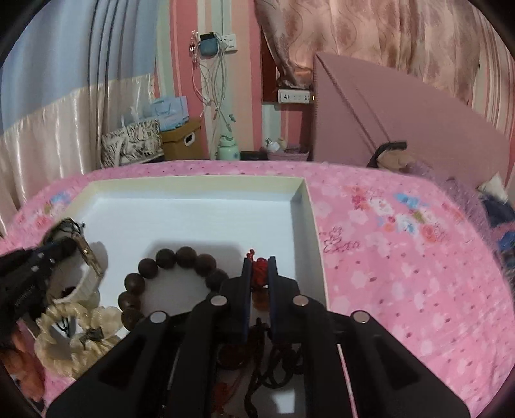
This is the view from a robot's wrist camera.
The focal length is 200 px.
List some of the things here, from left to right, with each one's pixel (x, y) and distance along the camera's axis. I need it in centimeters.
- white shallow box: [126, 222], 21.2 cm
- patterned bag: [140, 142], 56.2 cm
- brown cardboard box: [184, 142], 77.7 cm
- brown bead bracelet: [204, 265], 15.1 cm
- green bottle: [228, 149], 91.2 cm
- white power strip: [285, 95], 76.7 cm
- black cord: [290, 358], 9.5 cm
- pink basket: [294, 153], 88.3 cm

